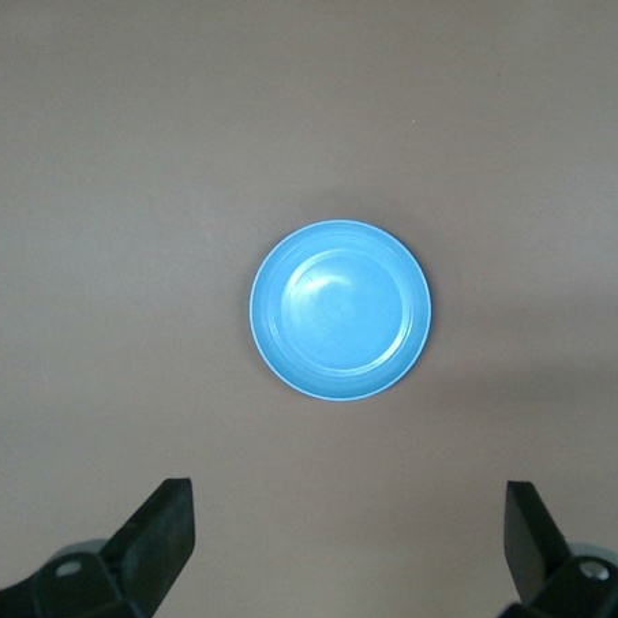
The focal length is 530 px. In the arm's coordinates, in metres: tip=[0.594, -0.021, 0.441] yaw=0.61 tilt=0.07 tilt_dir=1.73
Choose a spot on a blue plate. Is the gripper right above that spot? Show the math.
Blue plate: at (340, 295)
Going straight down, the gripper lands at: (363, 354)
Offset right in the image ≈ -0.025 m
Offset up in the image ≈ 0.070 m
Image right, in the arm's axes = (cos(yaw), sin(yaw)) = (cos(0.61), sin(0.61)) = (0.820, 0.573)
Image up, in the arm's axes = (-sin(yaw), cos(yaw)) = (-0.573, 0.820)
Move = offset right * image right + offset up * image up = -0.025 * (0.820, 0.573) + 0.070 * (-0.573, 0.820) = (-0.061, 0.043) m
Goal = tip + move = (0.594, -0.021) + (-0.061, 0.043) = (0.533, 0.022) m
Distance to move = sqrt((-0.061)^2 + 0.043^2) = 0.075 m
Lined up (within 0.02 m)? 0.075 >= 0.02, so no
